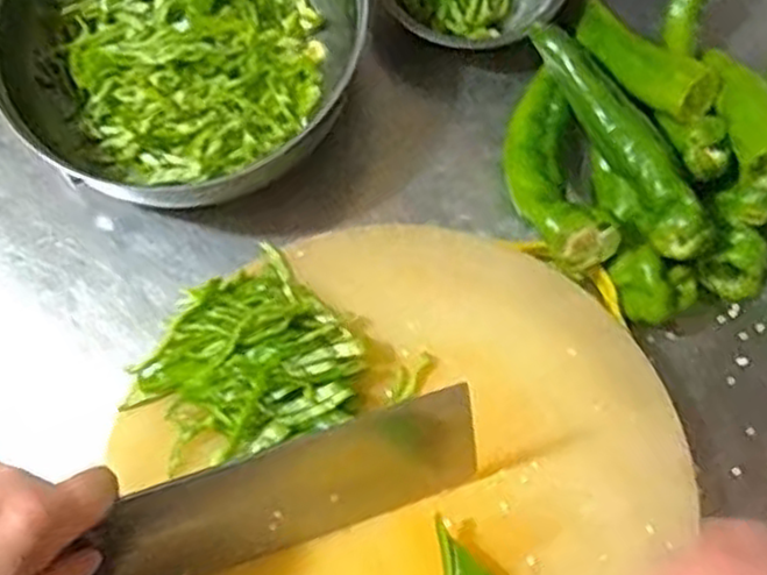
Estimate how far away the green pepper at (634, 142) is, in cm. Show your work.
Edges: (555, 25), (693, 259)
True size ≈ 18.5 cm
Size in pixels = √((693 − 555)² + (259 − 25)²) = 272 px
Focal length ≈ 850 px
Depth = focal length × true size / size in pixels = 850 × 18.5 / 272 = 57.8 cm
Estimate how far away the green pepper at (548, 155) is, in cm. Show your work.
Edges: (526, 86), (599, 269)
True size ≈ 13.6 cm
Size in pixels = √((599 − 526)² + (269 − 86)²) = 197 px
Depth = focal length × true size / size in pixels = 850 × 13.6 / 197 = 58.7 cm
